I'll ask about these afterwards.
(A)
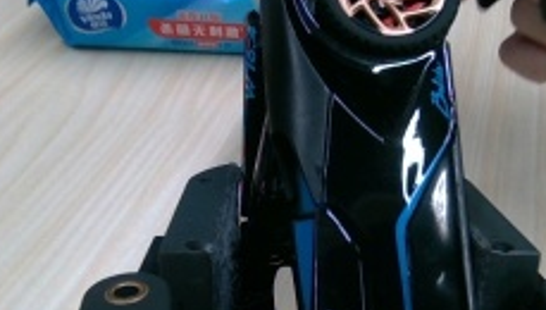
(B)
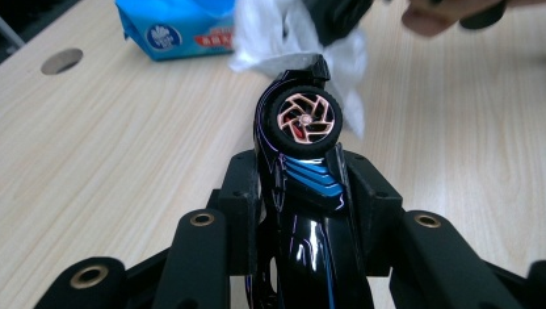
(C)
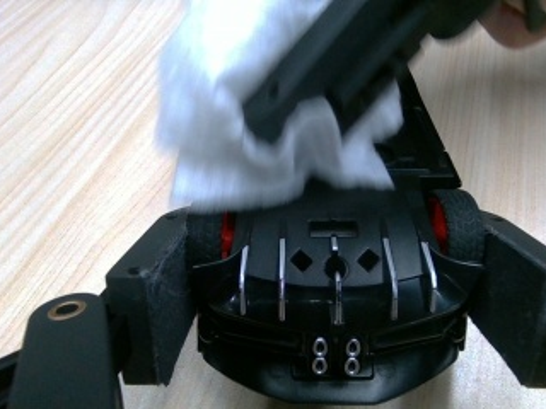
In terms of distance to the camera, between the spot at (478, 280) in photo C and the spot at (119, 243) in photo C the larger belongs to the spot at (119, 243) in photo C.
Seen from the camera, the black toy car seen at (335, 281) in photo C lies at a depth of 7 cm.
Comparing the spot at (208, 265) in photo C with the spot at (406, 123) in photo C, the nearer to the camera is the spot at (208, 265) in photo C.
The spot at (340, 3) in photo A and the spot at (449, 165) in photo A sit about 3 cm from each other.
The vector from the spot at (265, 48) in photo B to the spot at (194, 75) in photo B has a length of 20 cm.
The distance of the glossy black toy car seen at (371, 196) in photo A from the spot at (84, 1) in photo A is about 28 cm.
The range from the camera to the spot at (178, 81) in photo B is 29 cm.
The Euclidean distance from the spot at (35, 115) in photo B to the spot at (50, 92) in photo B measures 3 cm.
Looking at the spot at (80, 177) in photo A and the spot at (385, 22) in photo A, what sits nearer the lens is the spot at (385, 22) in photo A.
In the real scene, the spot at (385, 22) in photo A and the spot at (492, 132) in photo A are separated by 24 cm, point to point.
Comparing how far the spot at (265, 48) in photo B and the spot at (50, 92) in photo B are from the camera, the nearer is the spot at (265, 48) in photo B.
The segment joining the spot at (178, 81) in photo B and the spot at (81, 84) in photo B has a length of 11 cm.
